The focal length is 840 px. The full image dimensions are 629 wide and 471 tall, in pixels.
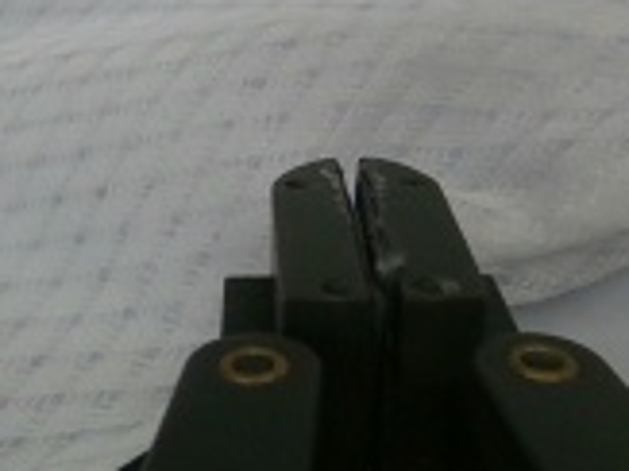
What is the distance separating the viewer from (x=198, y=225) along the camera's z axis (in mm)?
133

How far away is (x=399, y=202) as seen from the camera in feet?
0.309

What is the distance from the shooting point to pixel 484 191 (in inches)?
5.39

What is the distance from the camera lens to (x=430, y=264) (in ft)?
0.267

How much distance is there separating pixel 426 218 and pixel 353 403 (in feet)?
0.073

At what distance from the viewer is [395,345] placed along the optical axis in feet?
0.258

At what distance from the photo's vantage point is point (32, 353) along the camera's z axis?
0.125m

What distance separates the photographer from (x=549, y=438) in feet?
0.210

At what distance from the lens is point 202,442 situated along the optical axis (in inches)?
2.52

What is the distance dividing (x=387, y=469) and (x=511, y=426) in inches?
0.75

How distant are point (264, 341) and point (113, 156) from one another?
7.1 cm

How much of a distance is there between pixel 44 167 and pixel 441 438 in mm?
88

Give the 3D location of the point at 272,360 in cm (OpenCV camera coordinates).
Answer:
(-0.4, 1.1, 7.5)

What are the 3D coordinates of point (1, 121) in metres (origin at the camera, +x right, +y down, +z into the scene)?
(-0.055, -0.020, 0.146)

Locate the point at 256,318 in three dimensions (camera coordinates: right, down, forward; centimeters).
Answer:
(-0.6, 0.9, 8.9)

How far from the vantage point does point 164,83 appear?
0.142 metres

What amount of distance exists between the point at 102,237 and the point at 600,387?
0.086m
